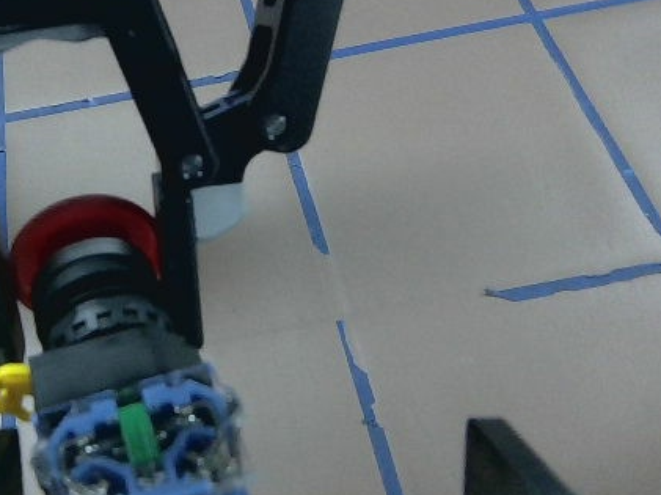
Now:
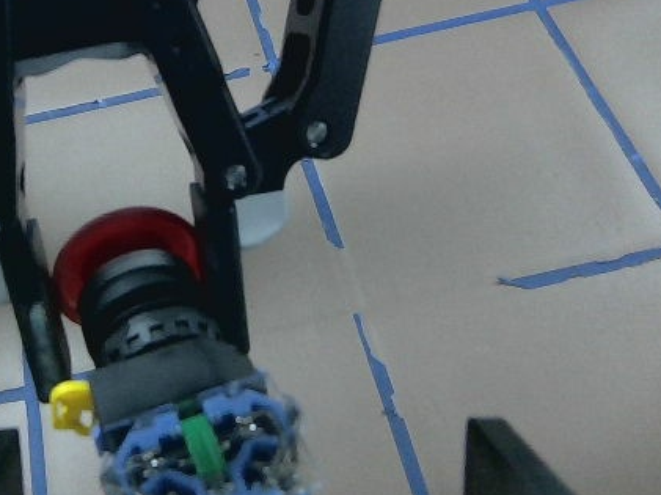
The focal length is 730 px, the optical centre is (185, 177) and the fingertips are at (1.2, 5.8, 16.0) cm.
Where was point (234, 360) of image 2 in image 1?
[180, 350]
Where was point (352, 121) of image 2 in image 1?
[313, 114]
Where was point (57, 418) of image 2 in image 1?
out of view
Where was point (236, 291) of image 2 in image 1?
[191, 283]
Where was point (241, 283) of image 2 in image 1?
[195, 275]
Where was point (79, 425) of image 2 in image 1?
[20, 409]
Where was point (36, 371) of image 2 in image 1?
out of view
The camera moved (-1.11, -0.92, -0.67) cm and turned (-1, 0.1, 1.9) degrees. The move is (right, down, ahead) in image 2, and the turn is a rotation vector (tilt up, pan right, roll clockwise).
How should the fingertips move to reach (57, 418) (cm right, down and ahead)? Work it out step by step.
In image 1: out of view, so can't triangulate
Estimated depth ≈ 14.9 cm
Right of the camera = (x - centre x) * depth / focal length = (57 - 185) * 14.9 / 730 = -2.6 cm
Down from the camera = (y - centre y) * depth / focal length = (418 - 177) * 14.9 / 730 = 4.9 cm
Offset = (right, down, depth) - fingertips = (-2.6, 4.9, 14.9) - (1.2, 5.8, 16.0) = (-3.8, -0.9, -1.1) cm
Would closing now pinch that exact spot? maybe
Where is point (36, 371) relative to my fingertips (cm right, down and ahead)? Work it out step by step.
In image 1: out of view, so can't triangulate
Estimated depth ≈ 16.4 cm
Right of the camera = (x - centre x) * depth / focal length = (36 - 185) * 16.4 / 730 = -3.3 cm
Down from the camera = (y - centre y) * depth / focal length = (371 - 177) * 16.4 / 730 = 4.4 cm
Offset = (right, down, depth) - fingertips = (-3.3, 4.4, 16.4) - (1.2, 5.8, 16.0) = (-4.5, -1.4, 0.4) cm
Would closing now pinch that exact spot? maybe
